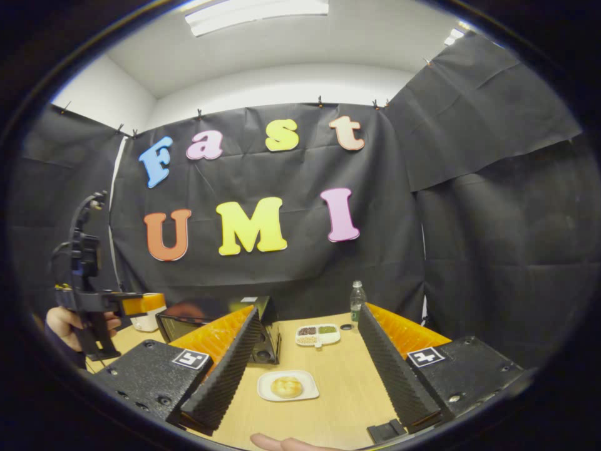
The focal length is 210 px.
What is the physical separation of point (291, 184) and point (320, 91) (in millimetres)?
936

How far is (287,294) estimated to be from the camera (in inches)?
36.59

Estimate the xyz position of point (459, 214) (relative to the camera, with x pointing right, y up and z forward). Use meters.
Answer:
(0.717, 0.063, 0.691)

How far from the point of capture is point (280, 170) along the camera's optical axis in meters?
1.059

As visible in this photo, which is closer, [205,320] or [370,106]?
[205,320]

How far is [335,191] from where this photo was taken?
1029mm

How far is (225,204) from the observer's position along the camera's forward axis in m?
1.019

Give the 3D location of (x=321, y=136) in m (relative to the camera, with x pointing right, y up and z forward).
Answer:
(0.122, 0.608, 1.082)

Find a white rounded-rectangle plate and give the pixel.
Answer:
[305,393]

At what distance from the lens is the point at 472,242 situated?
0.615 m

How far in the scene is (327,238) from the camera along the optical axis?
0.985m

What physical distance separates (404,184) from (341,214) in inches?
17.32

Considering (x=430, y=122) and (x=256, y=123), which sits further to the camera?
(x=256, y=123)

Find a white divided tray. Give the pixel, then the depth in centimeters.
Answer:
(317, 335), 59.8 centimeters

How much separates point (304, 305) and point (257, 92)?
5.567 feet

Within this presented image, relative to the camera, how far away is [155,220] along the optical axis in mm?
931

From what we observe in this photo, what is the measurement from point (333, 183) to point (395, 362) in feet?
3.423

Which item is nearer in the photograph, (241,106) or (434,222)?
(434,222)

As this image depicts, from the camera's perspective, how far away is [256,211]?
1.022 metres
